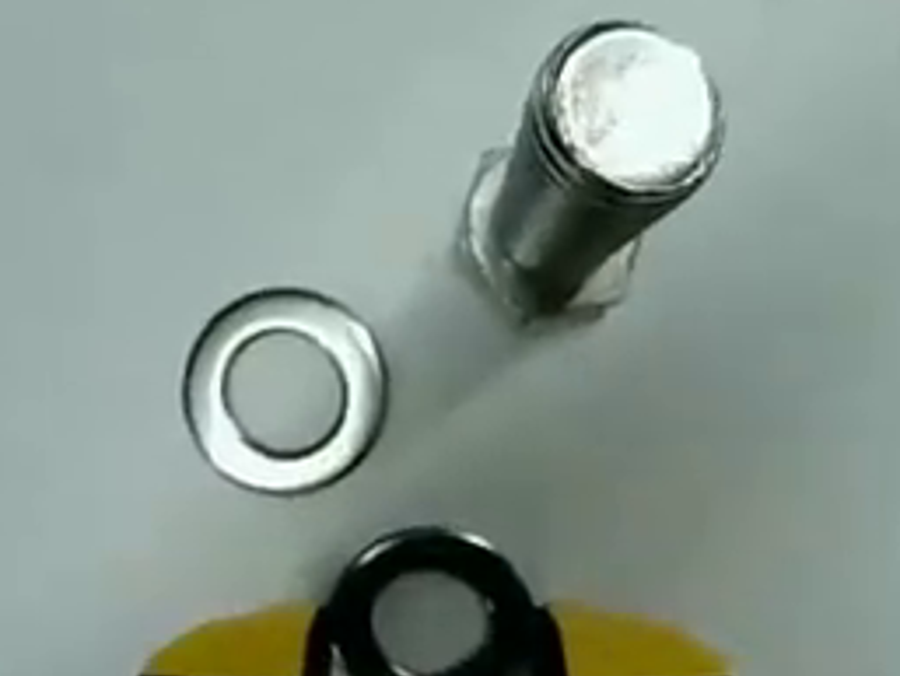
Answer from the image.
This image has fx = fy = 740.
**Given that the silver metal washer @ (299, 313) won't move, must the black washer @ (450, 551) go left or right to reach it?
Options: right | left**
left

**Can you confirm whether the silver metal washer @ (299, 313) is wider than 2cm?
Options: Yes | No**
Yes

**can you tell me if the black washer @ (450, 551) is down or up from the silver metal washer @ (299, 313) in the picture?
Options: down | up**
down

